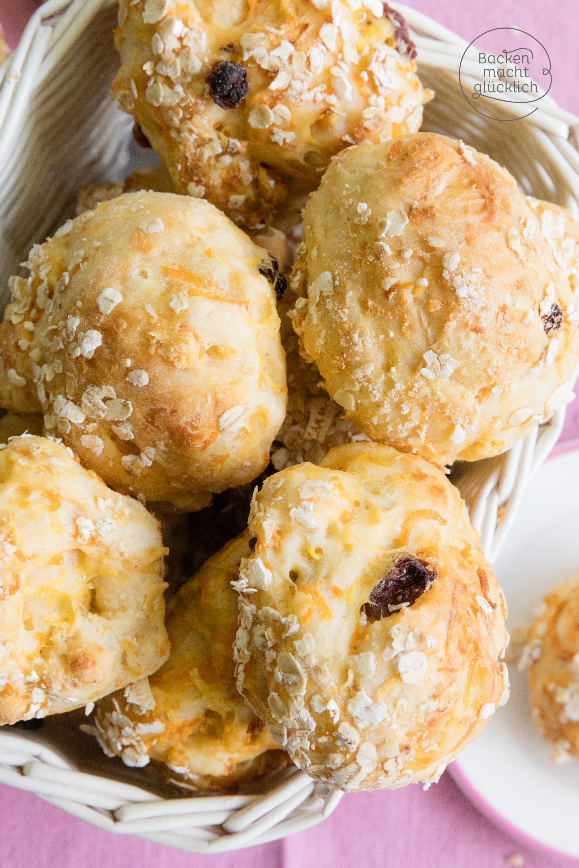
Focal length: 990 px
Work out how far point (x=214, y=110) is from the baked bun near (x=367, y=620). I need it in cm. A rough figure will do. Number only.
13

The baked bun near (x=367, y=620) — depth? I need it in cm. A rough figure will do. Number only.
22

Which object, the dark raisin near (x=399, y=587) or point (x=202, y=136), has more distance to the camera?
point (x=202, y=136)

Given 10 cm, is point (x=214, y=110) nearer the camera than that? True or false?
False

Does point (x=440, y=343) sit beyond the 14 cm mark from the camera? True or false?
True

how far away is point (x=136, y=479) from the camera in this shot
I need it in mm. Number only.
243

